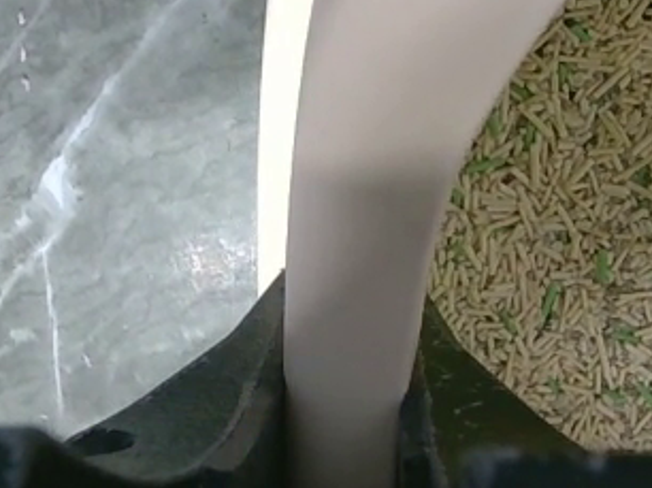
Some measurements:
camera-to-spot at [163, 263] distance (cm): 26.2
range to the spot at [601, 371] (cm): 22.5
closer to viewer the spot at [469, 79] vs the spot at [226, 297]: spot at [469, 79]
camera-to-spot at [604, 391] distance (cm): 22.8
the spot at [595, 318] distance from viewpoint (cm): 21.7
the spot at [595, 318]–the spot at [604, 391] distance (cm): 2.4
